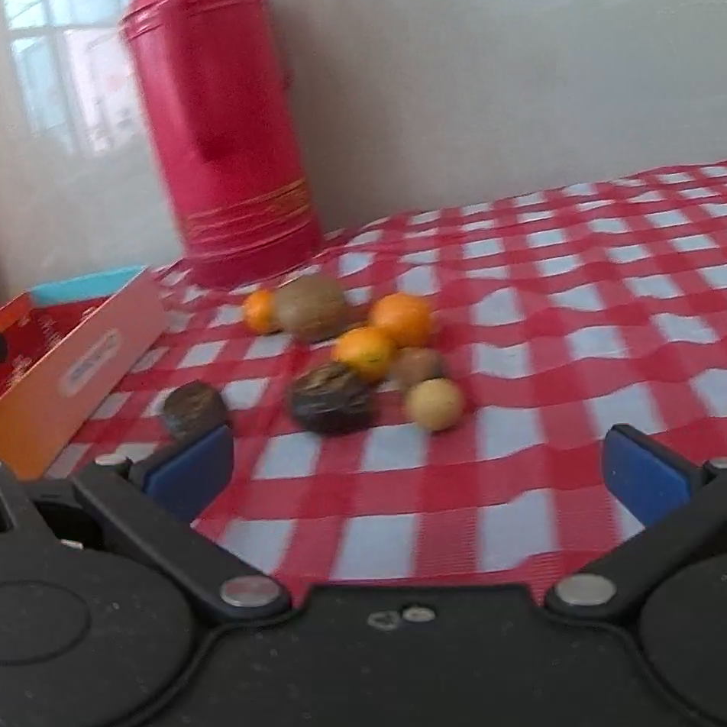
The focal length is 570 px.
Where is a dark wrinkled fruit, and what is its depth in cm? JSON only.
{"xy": [331, 399], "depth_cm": 28.1}
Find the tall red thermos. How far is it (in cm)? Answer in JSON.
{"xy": [221, 112], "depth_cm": 47.1}
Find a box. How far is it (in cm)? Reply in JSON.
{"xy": [75, 372], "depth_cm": 33.9}
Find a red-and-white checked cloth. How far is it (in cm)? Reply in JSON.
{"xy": [702, 311], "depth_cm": 32.1}
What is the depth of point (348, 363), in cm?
30.1
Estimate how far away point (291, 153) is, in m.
0.540
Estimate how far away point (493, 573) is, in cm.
18.7
